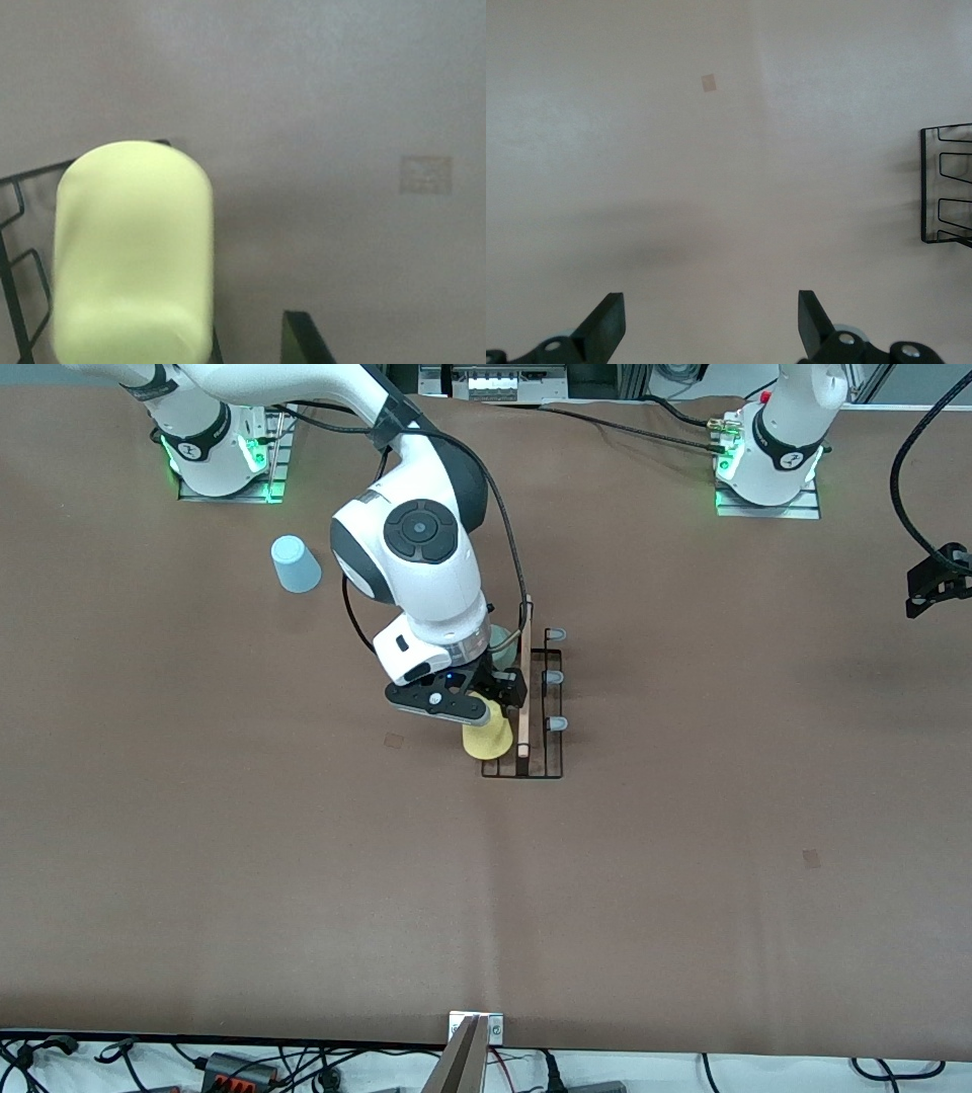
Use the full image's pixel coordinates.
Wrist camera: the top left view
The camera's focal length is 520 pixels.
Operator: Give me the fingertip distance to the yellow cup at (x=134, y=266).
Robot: 2.3 centimeters
